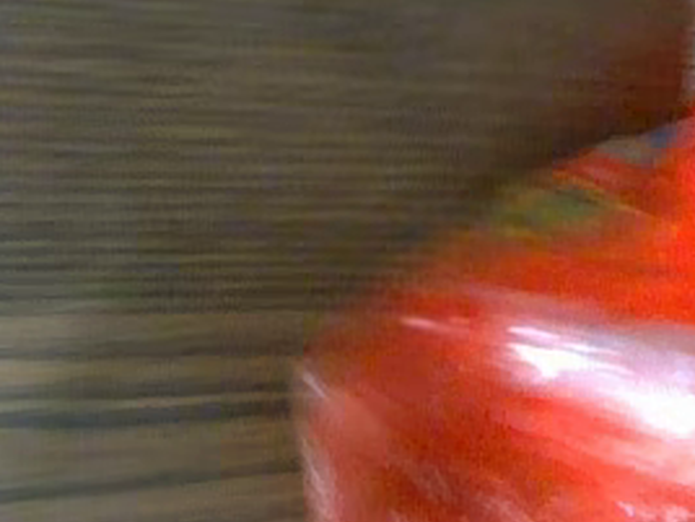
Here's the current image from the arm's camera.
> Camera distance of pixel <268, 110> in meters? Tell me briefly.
From the lens, pixel <268, 110> is about 0.132 m away.
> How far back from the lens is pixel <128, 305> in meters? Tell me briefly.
The range from the camera to pixel <128, 305> is 0.132 m.
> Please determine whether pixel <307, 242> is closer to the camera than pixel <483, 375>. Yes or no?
no
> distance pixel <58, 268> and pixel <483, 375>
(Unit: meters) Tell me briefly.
Straight-line distance, pixel <58, 268> to pixel <483, 375>: 0.064 m.
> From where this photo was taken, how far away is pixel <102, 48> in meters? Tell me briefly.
From the viewpoint of this photo, pixel <102, 48> is 0.126 m away.
